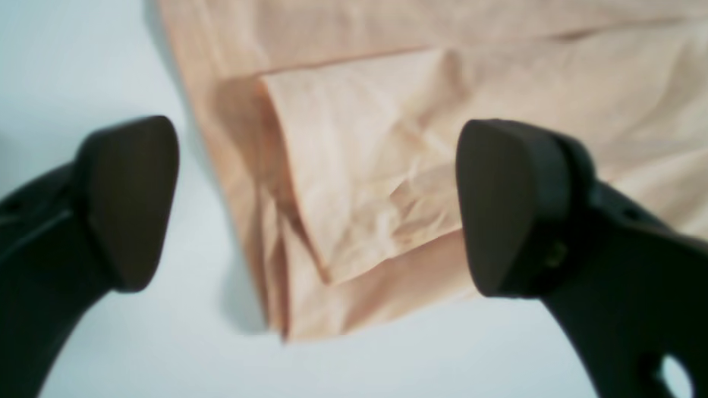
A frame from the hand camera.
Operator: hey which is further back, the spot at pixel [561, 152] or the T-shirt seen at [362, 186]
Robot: T-shirt seen at [362, 186]
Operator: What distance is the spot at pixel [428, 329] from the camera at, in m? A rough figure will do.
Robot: 0.20
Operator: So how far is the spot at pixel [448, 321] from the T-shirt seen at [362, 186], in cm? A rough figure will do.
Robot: 8
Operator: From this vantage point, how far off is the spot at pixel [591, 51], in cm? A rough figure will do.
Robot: 20
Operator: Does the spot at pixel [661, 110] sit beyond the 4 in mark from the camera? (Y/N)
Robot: Y
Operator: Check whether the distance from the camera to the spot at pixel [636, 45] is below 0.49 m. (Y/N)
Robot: Y
